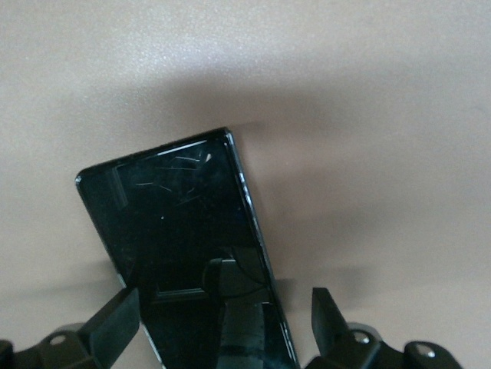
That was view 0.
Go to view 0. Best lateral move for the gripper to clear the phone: right.
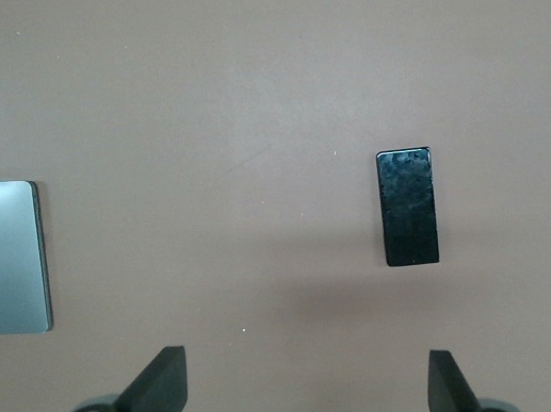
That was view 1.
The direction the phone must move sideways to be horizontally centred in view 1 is left.
